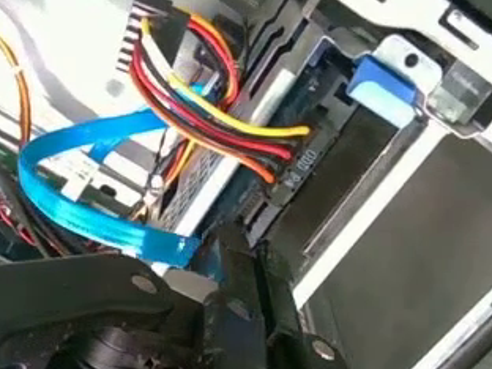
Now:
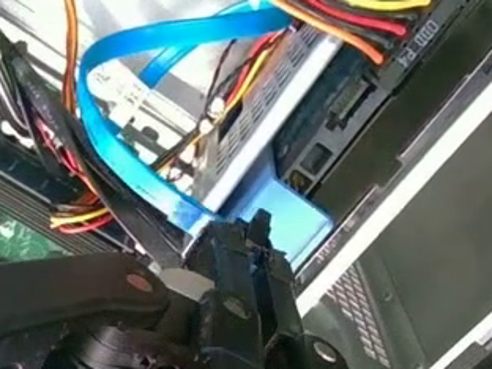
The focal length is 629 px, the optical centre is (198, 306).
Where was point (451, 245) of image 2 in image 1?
[384, 298]
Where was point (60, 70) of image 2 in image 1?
[16, 136]
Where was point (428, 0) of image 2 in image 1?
[307, 130]
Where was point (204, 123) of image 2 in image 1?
[148, 195]
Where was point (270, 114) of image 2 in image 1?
[185, 217]
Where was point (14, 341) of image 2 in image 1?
on the gripper
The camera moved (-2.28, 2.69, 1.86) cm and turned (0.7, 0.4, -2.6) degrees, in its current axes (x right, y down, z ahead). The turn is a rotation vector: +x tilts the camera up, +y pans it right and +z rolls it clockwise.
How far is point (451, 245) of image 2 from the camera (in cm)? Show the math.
Match in image 1: (384, 298)
Lens distortion: small
With the camera's turn undone = (384, 298) rotated by (-0.7, -0.4, 2.6) degrees = (379, 314)
Shift in x = 379 - 451 = -72 px
Pixels from centre = 379 - 198 = 181 px
Depth = (focal length · move right - pixels from centre · move ahead) / shift = (629 · (-2.28) - 181 · 1.86) / (-72) = (-1434.12 - 336.66) / (-72) = -1770.78 / (-72) = 24.6 cm
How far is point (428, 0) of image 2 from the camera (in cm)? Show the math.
Match in image 1: (307, 130)
Lens distortion: small
With the camera's turn undone = (307, 130) rotated by (-0.7, -0.4, 2.6) degrees = (310, 143)
Shift in y = 143 - 0 = 143 px
Pixels from centre = 143 - 306 = -163 px
Depth = (focal length · move down - pixels from centre · move ahead) / shift = (629 · 2.69 - (-163) · 1.86) / 143 = (1692.01 - (-303.18)) / 143 = 1995.19 / 143 = 14.0 cm
